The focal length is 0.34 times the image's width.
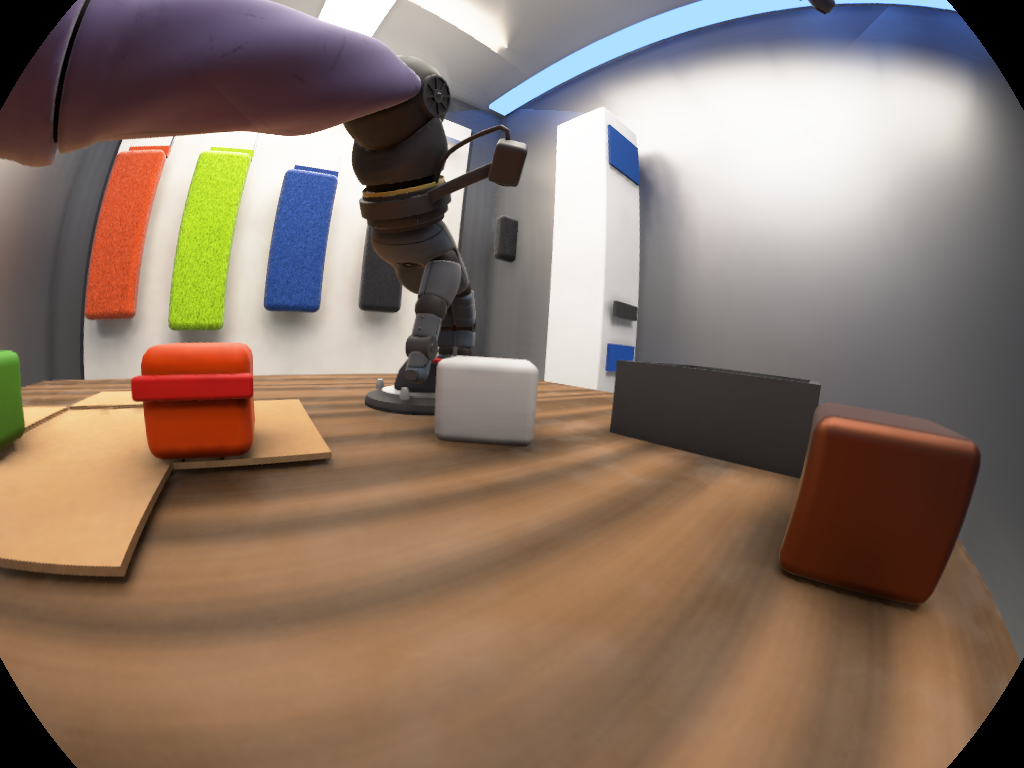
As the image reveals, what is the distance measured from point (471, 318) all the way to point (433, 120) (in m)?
0.179

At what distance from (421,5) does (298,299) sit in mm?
1485

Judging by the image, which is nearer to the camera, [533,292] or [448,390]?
[448,390]

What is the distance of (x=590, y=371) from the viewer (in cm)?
111.1

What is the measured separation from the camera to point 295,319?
4.338ft

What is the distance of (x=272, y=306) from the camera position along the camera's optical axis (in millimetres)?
1133

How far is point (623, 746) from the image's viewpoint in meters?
0.032

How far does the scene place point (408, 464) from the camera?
0.531 feet

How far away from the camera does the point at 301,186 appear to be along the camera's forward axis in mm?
1104

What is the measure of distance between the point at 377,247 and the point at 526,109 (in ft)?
7.317

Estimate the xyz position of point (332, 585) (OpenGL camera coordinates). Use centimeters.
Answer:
(-4.4, -5.0, -6.9)

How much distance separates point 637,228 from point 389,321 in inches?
47.12

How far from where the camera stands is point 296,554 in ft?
0.253

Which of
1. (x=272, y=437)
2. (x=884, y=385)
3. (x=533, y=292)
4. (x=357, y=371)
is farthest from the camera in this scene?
(x=533, y=292)

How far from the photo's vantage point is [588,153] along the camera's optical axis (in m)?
1.057

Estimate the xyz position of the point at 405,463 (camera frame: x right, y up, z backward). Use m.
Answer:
(-0.052, -0.039, -0.163)

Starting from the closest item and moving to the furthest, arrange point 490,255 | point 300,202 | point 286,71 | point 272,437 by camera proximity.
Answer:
point 286,71, point 272,437, point 300,202, point 490,255

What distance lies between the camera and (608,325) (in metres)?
1.100

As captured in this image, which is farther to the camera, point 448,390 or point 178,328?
point 178,328

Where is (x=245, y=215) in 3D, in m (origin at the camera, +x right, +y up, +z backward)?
(-1.151, 0.728, -1.078)

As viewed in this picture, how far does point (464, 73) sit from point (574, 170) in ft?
3.760

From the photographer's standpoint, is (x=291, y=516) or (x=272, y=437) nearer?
(x=291, y=516)

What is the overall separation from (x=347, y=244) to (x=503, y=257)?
0.822 meters
